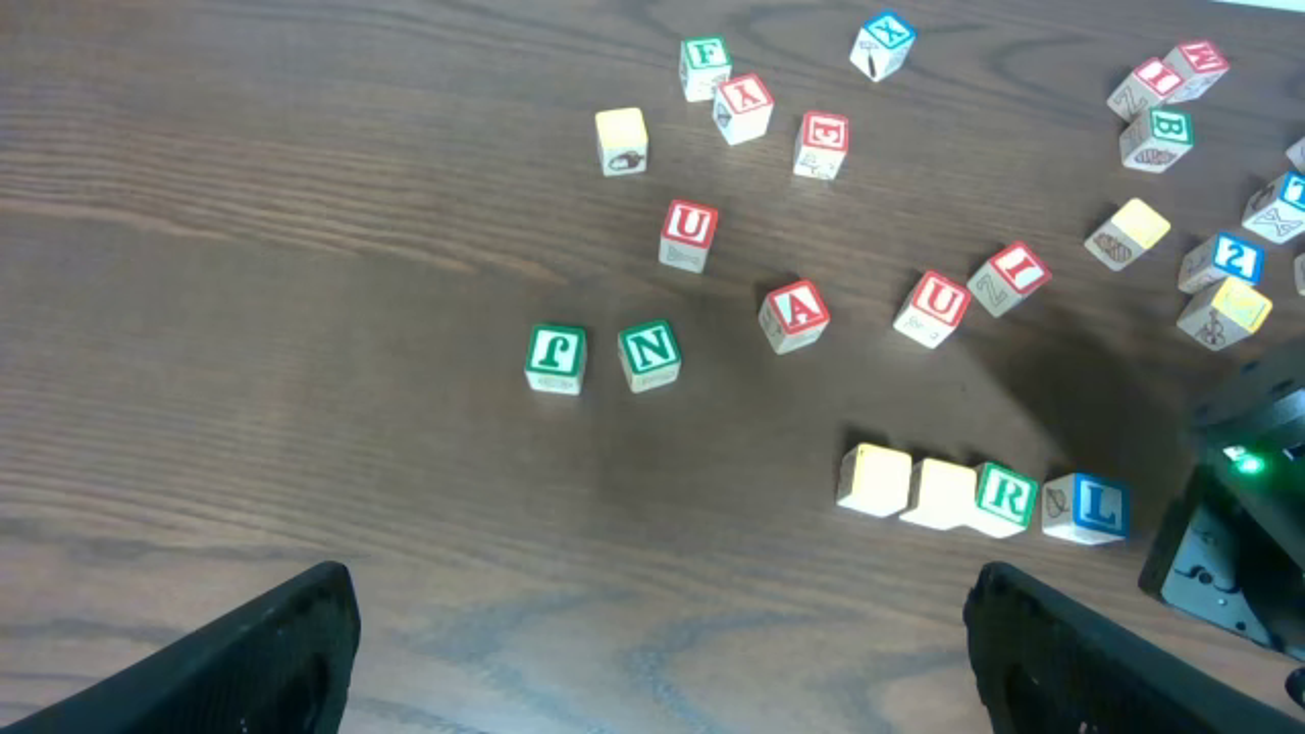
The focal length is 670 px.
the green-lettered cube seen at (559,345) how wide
About 3.1cm
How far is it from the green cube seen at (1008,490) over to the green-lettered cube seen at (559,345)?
About 25.8cm
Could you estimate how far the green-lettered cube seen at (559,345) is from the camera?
About 37.5cm
